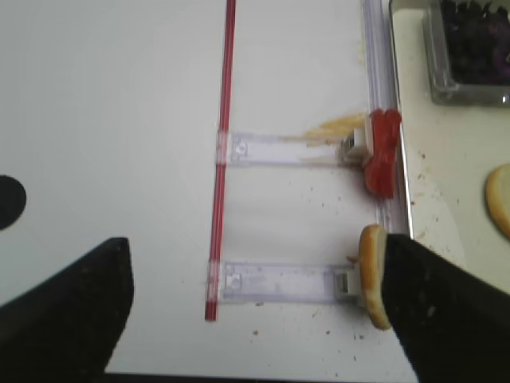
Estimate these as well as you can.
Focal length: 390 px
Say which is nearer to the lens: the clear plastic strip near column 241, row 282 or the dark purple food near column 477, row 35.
The clear plastic strip.
